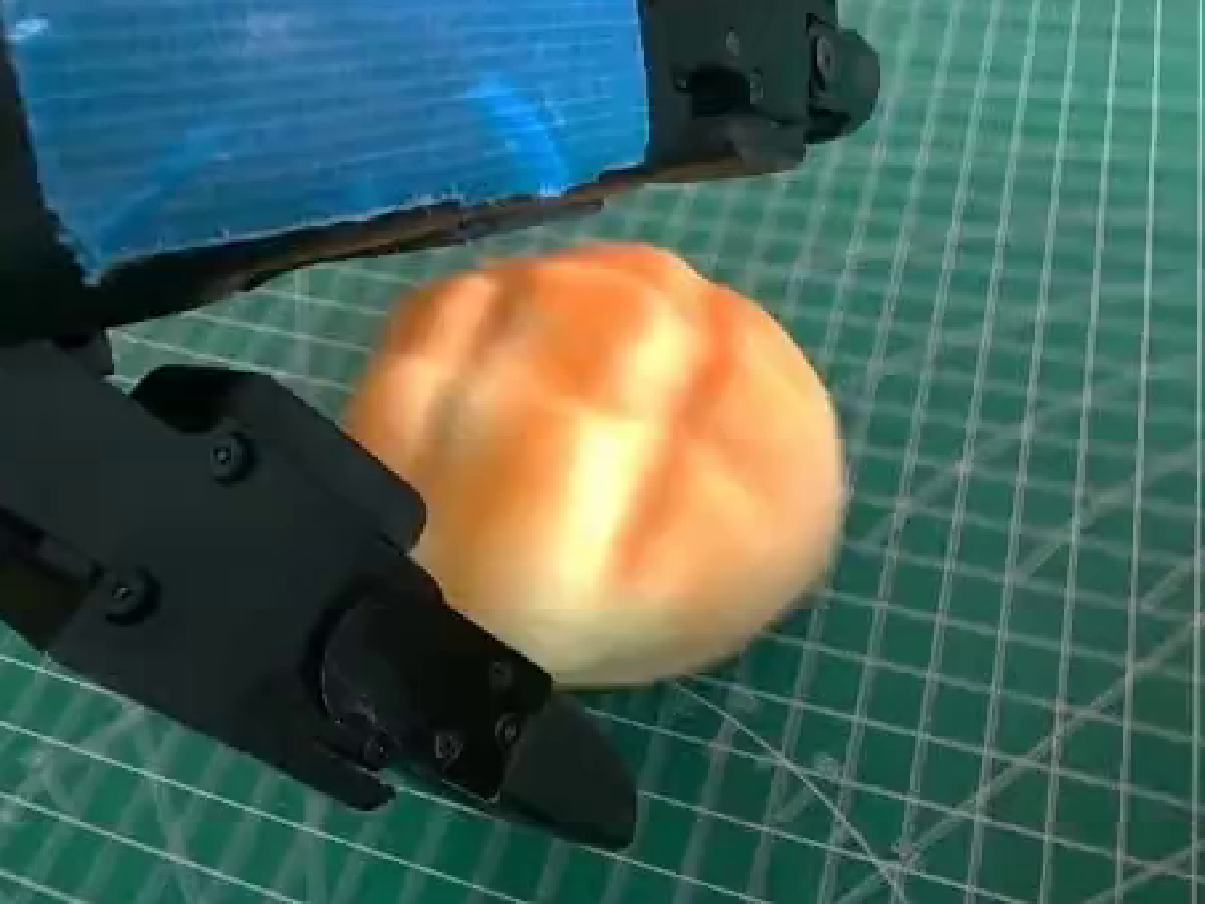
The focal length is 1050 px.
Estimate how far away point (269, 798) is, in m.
0.162
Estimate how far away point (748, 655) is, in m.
0.169
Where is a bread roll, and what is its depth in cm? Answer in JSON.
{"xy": [602, 453], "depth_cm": 14.2}
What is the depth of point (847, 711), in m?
0.161
